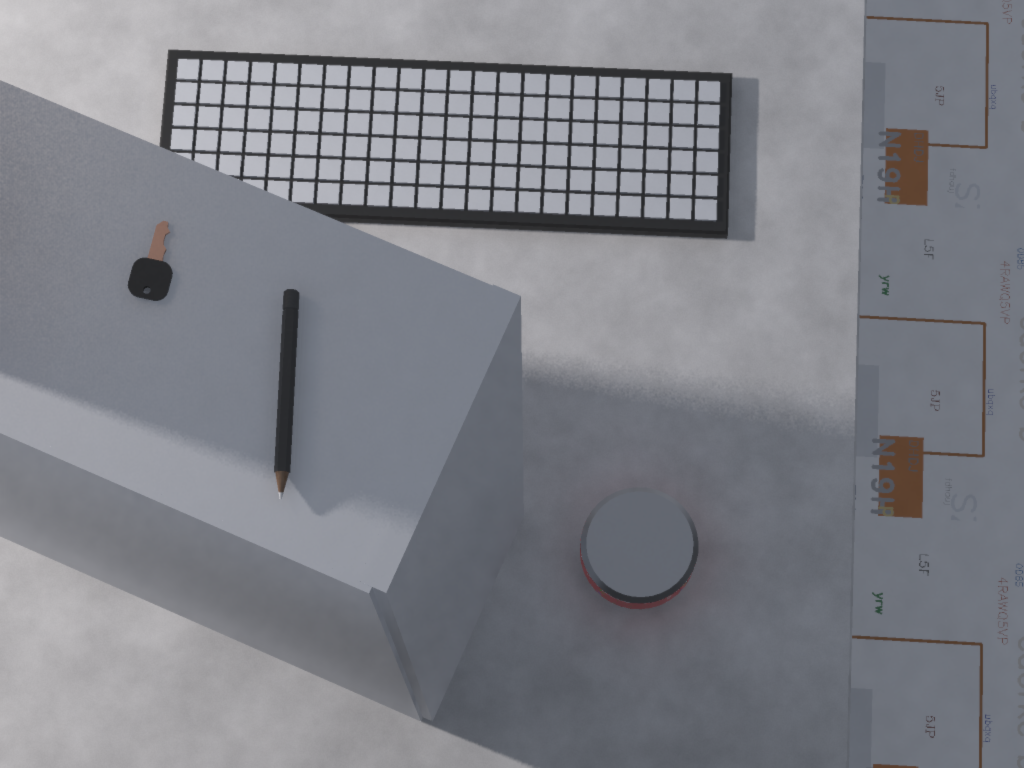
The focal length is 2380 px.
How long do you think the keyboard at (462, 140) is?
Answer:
It's about 0.43 m long.
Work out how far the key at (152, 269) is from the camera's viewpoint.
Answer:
Roughly 1.20 m from the viewpoint.
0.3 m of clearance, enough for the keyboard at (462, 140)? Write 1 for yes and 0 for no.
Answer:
1
